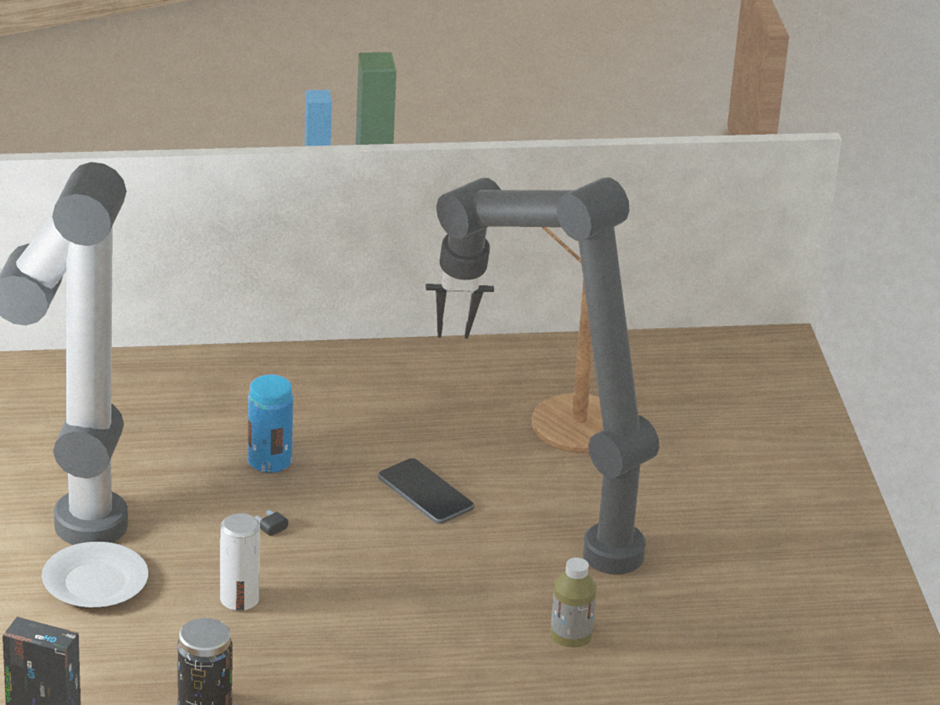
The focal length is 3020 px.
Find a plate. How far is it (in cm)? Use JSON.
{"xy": [95, 574], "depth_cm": 418.6}
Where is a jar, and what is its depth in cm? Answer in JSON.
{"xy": [270, 424], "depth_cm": 435.6}
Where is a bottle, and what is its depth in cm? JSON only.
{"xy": [573, 605], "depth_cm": 407.1}
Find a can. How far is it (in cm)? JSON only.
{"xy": [240, 562], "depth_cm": 408.9}
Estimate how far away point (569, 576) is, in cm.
406.6
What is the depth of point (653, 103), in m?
7.018
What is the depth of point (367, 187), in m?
4.567
